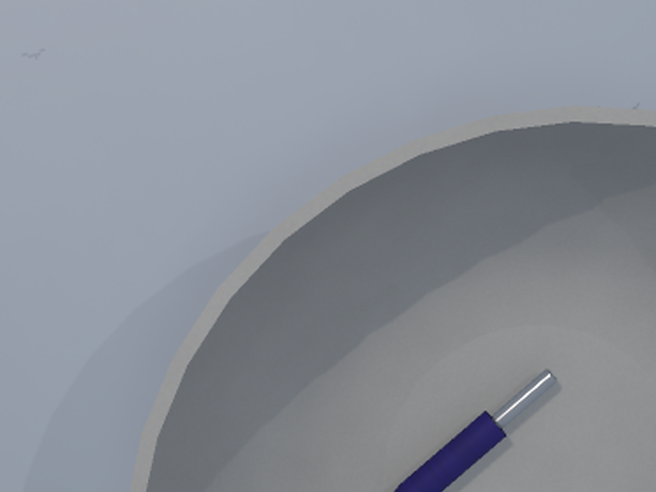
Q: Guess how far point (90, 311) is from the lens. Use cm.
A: 24.3 cm
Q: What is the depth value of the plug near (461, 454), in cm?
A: 23.3 cm
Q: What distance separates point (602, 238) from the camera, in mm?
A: 224 mm
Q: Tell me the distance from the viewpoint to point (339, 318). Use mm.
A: 224 mm
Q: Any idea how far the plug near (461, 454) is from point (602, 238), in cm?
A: 6.0 cm
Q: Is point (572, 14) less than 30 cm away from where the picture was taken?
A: yes
